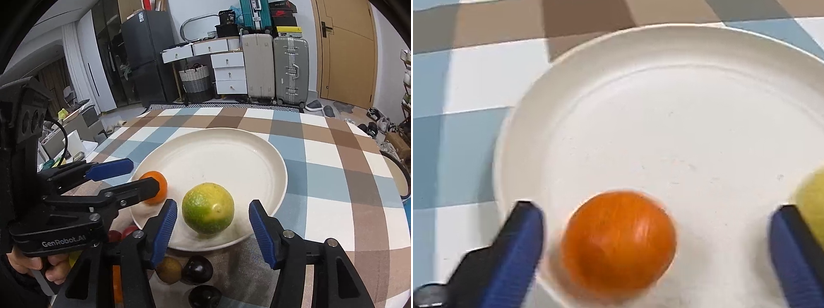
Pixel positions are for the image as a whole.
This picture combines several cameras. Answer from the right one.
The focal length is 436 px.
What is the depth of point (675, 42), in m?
0.289
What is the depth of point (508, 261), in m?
0.088
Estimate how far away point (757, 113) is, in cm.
27.0
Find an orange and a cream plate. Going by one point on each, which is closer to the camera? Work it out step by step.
Orange: pixel (619, 251), depth ≈ 15.3 cm
Cream plate: pixel (704, 107), depth ≈ 26.9 cm
Comparison: 15.3 < 26.9
Closer: orange
